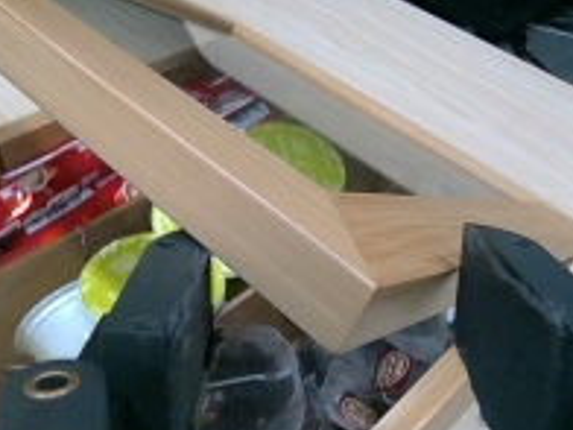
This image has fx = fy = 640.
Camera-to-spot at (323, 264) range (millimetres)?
80 millimeters
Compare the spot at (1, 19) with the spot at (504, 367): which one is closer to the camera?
the spot at (504, 367)
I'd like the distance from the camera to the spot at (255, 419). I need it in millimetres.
230 millimeters
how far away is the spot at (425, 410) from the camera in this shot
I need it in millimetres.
213 millimeters
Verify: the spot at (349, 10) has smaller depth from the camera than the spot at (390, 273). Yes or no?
no
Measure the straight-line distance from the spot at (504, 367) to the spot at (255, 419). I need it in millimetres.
163 millimeters
